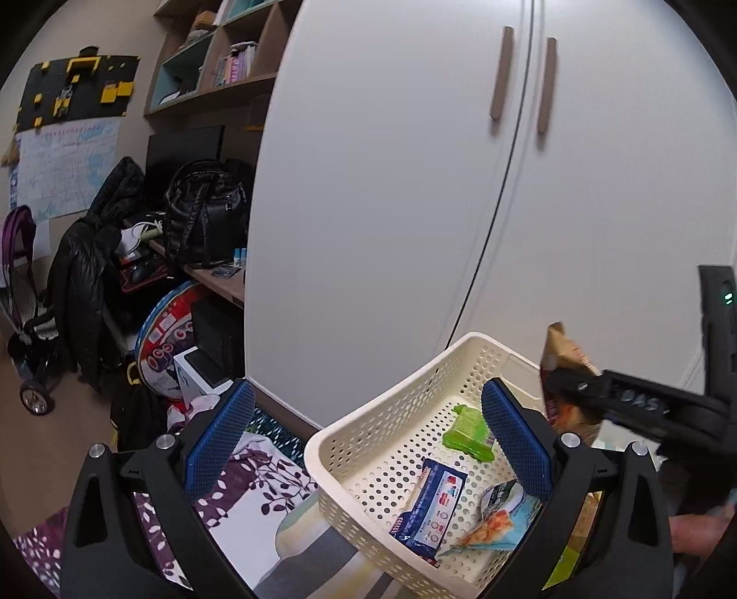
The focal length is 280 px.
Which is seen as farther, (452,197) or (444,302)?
(444,302)

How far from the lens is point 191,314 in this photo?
0.78 m

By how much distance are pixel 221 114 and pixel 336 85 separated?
1.18 m

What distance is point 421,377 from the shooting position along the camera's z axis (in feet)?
0.86

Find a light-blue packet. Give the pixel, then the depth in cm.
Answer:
(500,516), 16.5 cm

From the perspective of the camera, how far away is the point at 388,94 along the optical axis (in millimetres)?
341

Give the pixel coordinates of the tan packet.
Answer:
(564, 355)

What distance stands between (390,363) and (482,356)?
176 millimetres

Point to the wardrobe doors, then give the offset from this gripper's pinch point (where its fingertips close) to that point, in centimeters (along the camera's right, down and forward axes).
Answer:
(415, 184), offset (7.1, -20.2, 24.4)

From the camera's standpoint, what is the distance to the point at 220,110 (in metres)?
1.10

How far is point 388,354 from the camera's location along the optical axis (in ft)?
1.59

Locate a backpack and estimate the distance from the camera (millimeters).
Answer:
(203, 212), 711 millimeters

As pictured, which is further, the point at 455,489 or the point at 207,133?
the point at 207,133

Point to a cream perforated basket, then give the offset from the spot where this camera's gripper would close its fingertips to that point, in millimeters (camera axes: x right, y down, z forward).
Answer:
(369, 443), offset (4, 92, 107)

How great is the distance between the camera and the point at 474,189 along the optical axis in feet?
1.11

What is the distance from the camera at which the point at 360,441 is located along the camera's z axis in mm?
224

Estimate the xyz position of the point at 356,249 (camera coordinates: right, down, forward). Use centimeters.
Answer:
(-1.4, -8.6, 45.3)

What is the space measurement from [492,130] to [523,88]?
8.4 cm

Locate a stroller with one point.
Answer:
(23, 300)

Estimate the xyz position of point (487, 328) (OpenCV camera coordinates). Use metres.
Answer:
(0.177, 0.036, 0.387)

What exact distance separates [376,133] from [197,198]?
0.61 m

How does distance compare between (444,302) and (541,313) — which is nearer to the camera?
(541,313)

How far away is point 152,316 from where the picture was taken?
0.72 m
